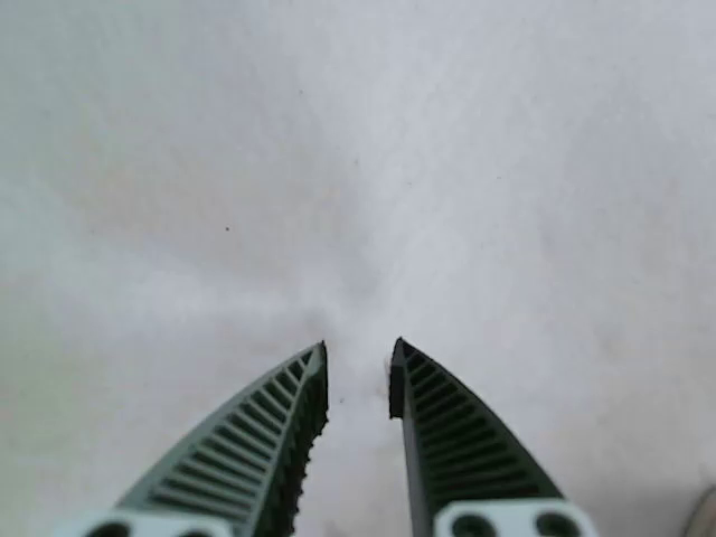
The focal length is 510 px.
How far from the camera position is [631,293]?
16.3 cm

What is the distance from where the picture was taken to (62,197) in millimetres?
147

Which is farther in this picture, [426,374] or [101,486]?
[101,486]

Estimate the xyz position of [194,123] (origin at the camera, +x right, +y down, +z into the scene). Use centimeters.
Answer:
(-4.3, -3.9, 14.3)

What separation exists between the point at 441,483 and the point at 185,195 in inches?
4.16

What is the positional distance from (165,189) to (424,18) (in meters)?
0.087

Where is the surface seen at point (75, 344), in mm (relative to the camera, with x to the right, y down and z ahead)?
(-85, 26, 160)

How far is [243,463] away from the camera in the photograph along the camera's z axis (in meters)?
0.089

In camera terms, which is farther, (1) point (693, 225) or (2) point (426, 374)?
(1) point (693, 225)

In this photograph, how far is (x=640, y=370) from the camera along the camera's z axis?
0.171m

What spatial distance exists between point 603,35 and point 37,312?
18.5 cm

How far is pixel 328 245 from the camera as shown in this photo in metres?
0.155

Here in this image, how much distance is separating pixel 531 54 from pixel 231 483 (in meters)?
0.132

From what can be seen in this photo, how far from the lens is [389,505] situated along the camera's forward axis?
0.181m

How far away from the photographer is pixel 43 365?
0.529 feet

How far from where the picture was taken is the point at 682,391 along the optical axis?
174mm

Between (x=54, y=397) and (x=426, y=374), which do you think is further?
(x=54, y=397)

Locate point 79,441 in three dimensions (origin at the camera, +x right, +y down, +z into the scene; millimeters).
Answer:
(-88, 59, 169)

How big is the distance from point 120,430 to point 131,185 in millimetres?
81

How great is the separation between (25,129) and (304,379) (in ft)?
0.347

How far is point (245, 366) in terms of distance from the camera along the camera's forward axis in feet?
0.538
